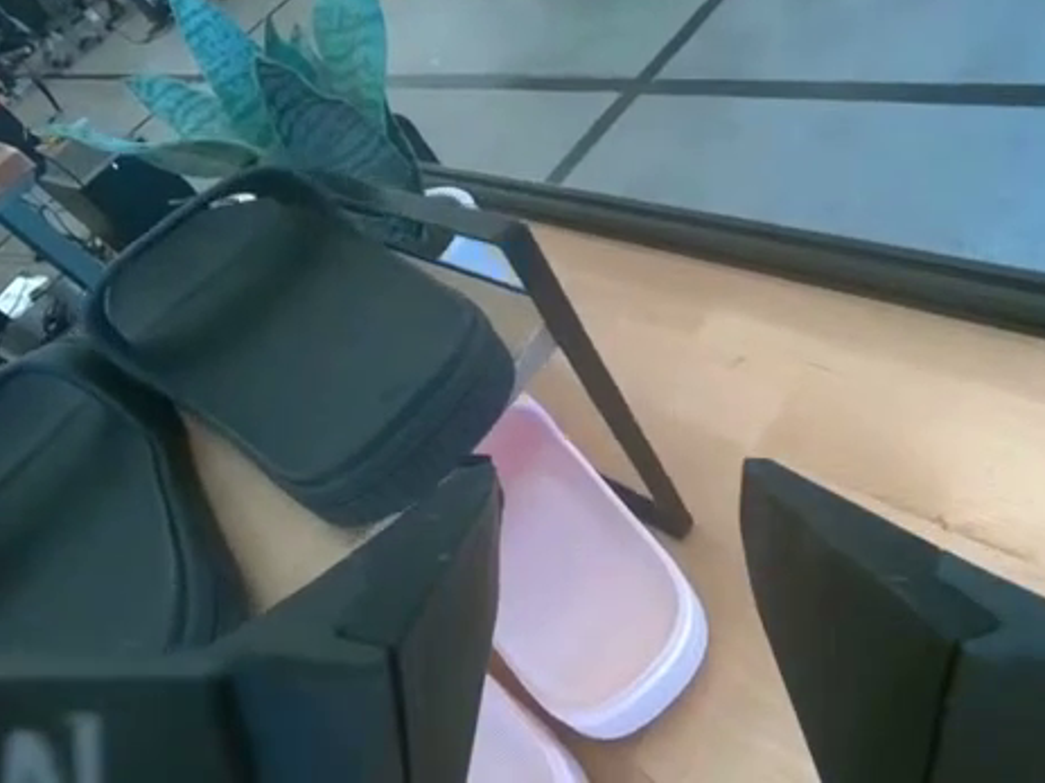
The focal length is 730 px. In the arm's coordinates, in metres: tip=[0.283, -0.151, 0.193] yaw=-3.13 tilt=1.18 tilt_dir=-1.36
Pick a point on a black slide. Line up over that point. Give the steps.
Black slide: at (330, 357)
Spot straight below the gripper: below the image
Gap right in the image ~ -0.098 m
Gap up in the image ~ 0.090 m
Image right, in the arm's axes = (cos(yaw), sin(yaw)) = (cos(-3.13), sin(-3.13)) = (-1.000, -0.012)
Image up, in the arm's axes = (-sin(yaw), cos(yaw)) = (0.012, -1.000)
Move = gap right * image right + gap up * image up = -0.098 * (-1.000, -0.012) + 0.090 * (0.012, -1.000) = (0.099, -0.089) m
Goal = tip + move = (0.283, -0.151) + (0.099, -0.089) = (0.382, -0.240) m
Distance to move = sqrt(0.099**2 + (-0.089)**2) = 0.133 m
Lined up before the move (within 0.02 m)? 0.133 >= 0.02, so no
